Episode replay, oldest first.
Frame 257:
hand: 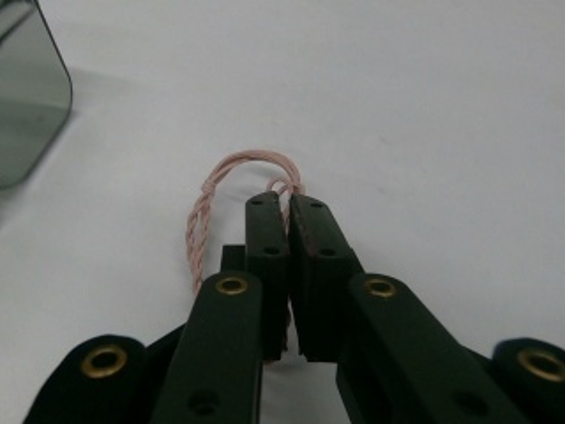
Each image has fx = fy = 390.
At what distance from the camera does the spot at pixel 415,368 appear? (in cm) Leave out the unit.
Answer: 5
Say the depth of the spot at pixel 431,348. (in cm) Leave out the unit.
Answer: 6
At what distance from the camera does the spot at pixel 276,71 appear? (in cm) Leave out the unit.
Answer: 19
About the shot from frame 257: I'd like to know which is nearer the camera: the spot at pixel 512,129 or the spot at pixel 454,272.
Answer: spot at pixel 454,272
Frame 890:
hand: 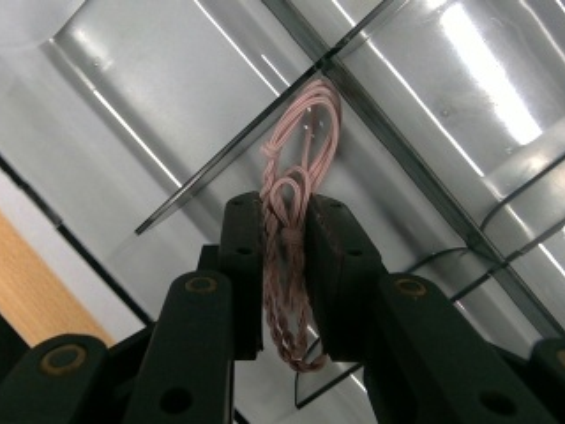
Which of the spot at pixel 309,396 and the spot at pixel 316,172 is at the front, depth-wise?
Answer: spot at pixel 316,172
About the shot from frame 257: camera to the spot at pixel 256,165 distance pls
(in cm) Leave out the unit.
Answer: 15
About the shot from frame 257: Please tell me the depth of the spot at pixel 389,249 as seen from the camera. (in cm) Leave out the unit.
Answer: 13
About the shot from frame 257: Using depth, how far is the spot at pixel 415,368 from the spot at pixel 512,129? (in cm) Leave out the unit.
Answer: 15
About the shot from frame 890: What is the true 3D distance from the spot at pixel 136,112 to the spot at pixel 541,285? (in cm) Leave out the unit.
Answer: 12
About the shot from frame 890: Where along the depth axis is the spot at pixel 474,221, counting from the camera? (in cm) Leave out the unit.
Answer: 11
